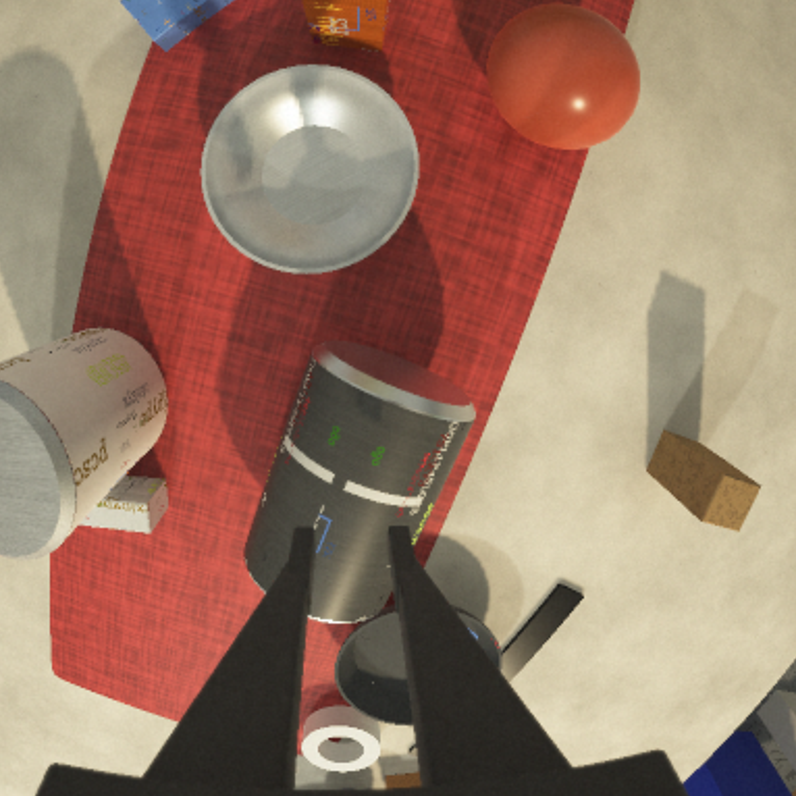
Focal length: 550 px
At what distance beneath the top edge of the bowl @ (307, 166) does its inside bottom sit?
0.026 meters
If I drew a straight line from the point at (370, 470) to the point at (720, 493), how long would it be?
0.167 meters
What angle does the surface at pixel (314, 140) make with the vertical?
90°
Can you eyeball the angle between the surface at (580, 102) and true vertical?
53°
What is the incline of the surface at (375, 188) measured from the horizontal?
33°
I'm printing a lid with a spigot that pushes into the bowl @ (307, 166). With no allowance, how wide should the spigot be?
0.087 meters
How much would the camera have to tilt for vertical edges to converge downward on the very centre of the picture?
16°
